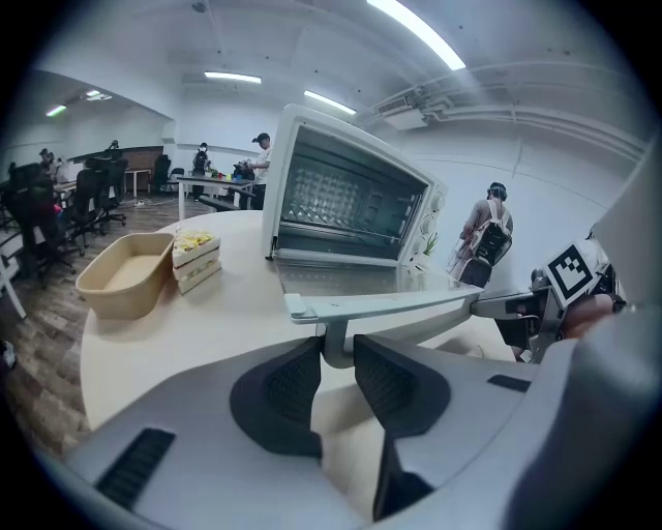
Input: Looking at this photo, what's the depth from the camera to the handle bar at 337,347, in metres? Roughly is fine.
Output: 0.11 metres.
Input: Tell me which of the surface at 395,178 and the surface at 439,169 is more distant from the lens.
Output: The surface at 439,169.
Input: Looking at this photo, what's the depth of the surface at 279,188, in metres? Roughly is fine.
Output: 0.22 metres.
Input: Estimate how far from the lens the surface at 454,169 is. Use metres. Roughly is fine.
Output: 2.05 metres.
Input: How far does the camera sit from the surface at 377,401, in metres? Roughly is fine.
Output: 0.08 metres.
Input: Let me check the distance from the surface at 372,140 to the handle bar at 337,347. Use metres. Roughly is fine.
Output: 0.31 metres.
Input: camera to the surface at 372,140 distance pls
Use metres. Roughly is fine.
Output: 0.23 metres.
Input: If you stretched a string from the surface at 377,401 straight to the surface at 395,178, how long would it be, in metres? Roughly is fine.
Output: 0.42 metres.
